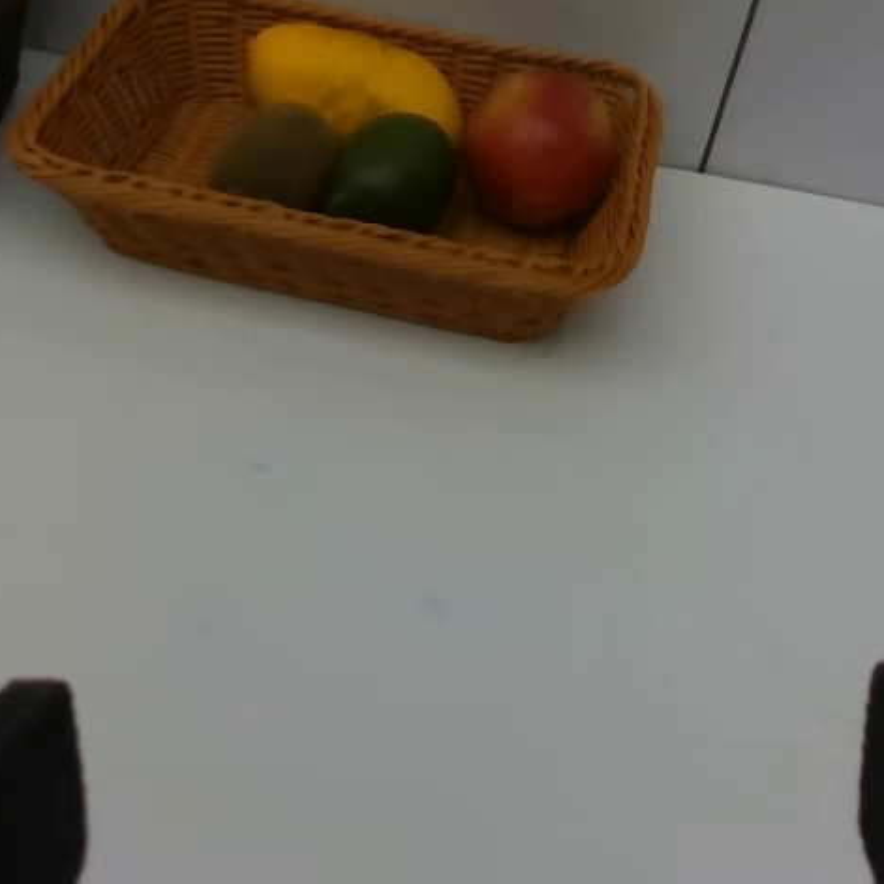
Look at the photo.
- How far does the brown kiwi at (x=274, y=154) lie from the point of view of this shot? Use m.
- From the lens, the brown kiwi at (x=274, y=154) is about 0.547 metres away.
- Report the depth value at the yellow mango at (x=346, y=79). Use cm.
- The estimated depth of the yellow mango at (x=346, y=79) from the camera is 60.5 centimetres.
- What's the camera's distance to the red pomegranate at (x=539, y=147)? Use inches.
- Relative to the camera, the red pomegranate at (x=539, y=147) sits at a depth of 22.1 inches.
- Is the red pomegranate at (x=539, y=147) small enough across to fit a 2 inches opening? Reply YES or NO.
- NO
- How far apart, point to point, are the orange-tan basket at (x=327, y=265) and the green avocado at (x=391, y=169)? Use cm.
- The distance from the orange-tan basket at (x=327, y=265) to the green avocado at (x=391, y=169) is 5.7 centimetres.
